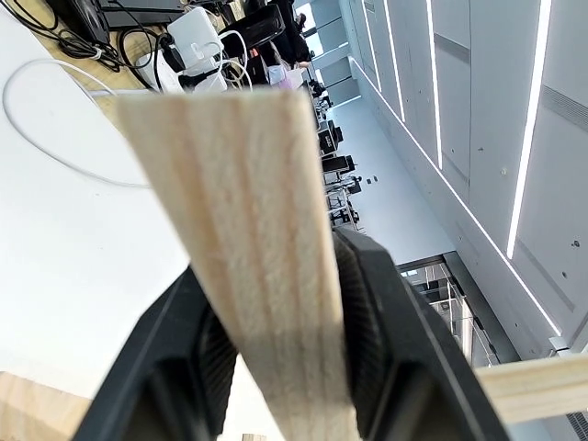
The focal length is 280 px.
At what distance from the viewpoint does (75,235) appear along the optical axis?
255 mm

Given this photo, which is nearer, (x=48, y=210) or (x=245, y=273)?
(x=245, y=273)

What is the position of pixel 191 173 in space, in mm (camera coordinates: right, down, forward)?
(-17, -9, 47)

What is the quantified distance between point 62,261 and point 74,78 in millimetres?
215

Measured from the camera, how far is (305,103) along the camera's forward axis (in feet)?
0.15

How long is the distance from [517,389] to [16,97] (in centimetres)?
38.8

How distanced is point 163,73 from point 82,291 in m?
0.38

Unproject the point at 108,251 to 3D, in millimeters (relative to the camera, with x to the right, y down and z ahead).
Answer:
(-185, 25, 283)

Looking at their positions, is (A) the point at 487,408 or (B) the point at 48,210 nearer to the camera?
(A) the point at 487,408

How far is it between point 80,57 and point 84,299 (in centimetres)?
28.7

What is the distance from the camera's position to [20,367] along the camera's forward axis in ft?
0.62

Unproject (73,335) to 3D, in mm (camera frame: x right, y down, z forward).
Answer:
(-179, 89, 228)

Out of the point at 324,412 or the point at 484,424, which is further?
the point at 324,412

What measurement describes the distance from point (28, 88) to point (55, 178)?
88 mm

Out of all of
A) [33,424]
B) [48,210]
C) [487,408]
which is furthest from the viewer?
[48,210]

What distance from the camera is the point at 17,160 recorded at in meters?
0.23

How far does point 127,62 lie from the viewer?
0.41 meters

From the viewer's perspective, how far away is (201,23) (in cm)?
49.7

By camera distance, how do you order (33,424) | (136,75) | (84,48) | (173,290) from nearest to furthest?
(173,290) < (33,424) < (84,48) < (136,75)

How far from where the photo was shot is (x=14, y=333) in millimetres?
191

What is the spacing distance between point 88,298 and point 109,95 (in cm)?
26.4

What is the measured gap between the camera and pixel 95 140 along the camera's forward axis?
309mm

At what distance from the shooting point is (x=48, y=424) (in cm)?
17.3
